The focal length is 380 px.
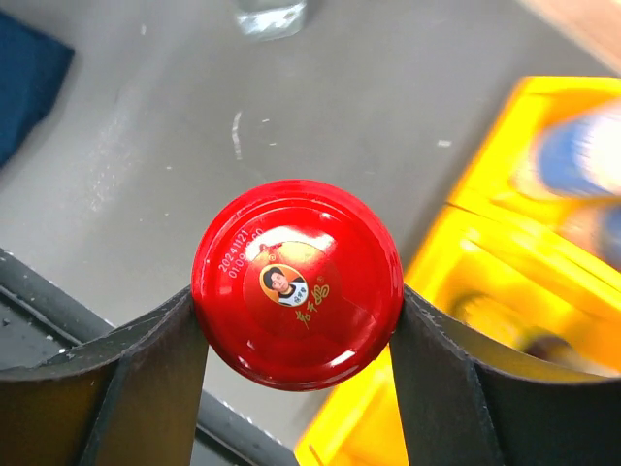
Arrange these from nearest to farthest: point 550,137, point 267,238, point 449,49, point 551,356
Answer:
1. point 267,238
2. point 551,356
3. point 550,137
4. point 449,49

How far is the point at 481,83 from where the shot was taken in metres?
0.330

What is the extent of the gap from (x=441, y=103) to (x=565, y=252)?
0.159 meters

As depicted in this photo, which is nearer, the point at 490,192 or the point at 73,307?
the point at 490,192

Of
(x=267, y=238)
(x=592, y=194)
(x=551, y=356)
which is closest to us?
(x=267, y=238)

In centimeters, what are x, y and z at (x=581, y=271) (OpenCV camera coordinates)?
(18.6, 2.4, 25.8)

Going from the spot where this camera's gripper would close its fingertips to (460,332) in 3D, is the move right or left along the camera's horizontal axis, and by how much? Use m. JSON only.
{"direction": "right", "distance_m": 0.040}

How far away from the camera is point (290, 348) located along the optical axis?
114 millimetres

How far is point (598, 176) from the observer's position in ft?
0.769

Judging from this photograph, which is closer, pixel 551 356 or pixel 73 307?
pixel 551 356

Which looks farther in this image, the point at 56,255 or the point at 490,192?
the point at 56,255

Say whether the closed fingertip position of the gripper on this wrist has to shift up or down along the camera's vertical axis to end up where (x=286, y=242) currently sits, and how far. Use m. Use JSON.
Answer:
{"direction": "up", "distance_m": 0.018}

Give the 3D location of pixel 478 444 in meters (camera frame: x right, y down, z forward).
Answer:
(0.031, 0.038, 0.069)

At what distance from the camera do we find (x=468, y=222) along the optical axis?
0.942 ft

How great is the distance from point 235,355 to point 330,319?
0.102ft

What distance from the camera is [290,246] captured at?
11.1cm

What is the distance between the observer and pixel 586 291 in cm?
26.5

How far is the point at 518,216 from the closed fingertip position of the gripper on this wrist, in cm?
19.1

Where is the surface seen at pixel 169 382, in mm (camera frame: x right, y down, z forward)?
(-35, 36, 94)

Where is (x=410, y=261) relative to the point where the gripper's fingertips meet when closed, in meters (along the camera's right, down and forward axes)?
(0.092, 0.002, 0.185)

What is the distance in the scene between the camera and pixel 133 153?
1.073 feet

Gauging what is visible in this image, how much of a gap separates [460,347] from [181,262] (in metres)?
0.288

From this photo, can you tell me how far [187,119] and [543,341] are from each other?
31.2cm

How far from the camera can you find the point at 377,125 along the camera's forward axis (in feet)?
1.082

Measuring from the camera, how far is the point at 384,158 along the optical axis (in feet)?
1.086

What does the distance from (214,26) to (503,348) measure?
33.9cm
